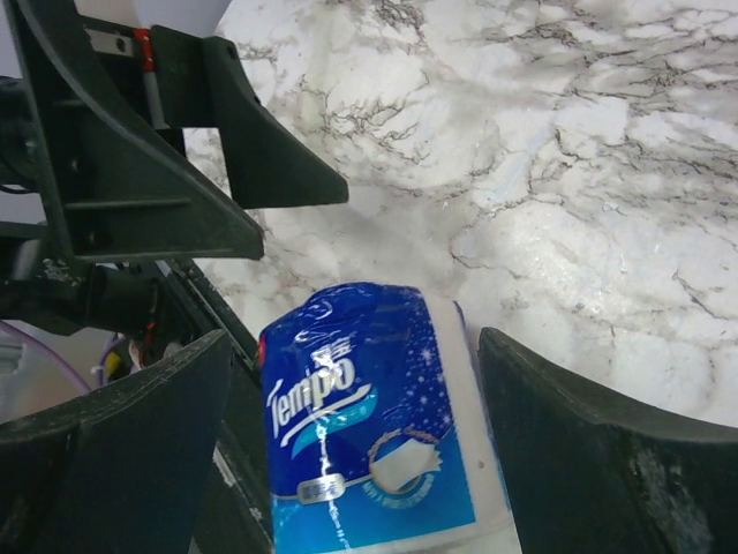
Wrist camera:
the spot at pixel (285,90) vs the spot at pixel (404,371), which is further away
the spot at pixel (285,90)
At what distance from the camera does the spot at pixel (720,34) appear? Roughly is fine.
24 centimeters
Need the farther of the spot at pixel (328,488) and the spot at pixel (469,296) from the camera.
the spot at pixel (469,296)
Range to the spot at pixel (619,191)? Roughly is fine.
25 centimeters
